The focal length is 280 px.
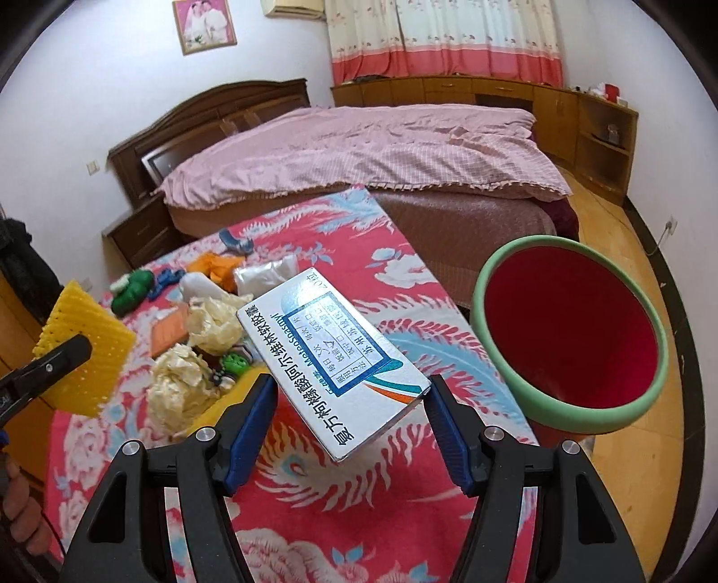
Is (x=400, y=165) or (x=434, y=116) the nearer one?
(x=400, y=165)

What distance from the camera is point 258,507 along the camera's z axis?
0.135m

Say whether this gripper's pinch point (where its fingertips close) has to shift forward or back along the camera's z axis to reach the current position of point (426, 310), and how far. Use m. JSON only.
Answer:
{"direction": "forward", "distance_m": 0.096}

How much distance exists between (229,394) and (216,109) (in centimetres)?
239.2

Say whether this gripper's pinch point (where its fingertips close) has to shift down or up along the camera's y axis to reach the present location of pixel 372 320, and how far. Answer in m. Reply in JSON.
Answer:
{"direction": "up", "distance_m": 0.025}

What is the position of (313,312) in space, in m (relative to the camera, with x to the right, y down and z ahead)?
(-0.018, 0.003, 0.128)

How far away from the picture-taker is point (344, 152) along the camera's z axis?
2.608 feet

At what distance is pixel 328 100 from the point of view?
2639 millimetres

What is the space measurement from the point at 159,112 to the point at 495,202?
221.5cm

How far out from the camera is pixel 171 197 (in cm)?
126.5

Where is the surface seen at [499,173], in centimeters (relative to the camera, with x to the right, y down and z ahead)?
(33.0, -30.0, 50.9)

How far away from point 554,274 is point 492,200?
32.2 cm

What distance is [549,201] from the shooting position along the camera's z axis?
1.574 ft

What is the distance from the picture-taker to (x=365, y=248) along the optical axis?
1.011ft

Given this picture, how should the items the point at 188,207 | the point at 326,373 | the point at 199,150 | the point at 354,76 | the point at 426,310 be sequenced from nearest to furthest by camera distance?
the point at 326,373 → the point at 426,310 → the point at 188,207 → the point at 199,150 → the point at 354,76

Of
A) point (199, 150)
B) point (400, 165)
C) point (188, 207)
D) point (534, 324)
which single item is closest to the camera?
point (534, 324)

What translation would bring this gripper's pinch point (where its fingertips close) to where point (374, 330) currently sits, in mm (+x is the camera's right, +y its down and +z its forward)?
(8, -26, -8)

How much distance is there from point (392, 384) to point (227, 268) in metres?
0.231

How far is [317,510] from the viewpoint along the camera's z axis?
131mm

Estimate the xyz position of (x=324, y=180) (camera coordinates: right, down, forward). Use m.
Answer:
(-0.086, -0.381, 0.769)

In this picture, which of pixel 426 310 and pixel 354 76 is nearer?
pixel 426 310

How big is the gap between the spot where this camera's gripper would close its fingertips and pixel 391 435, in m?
0.057

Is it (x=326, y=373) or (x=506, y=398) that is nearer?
(x=326, y=373)

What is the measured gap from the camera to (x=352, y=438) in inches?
3.70

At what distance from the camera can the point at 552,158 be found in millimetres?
1803

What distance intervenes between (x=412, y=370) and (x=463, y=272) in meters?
0.629

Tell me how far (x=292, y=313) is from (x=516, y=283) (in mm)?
300
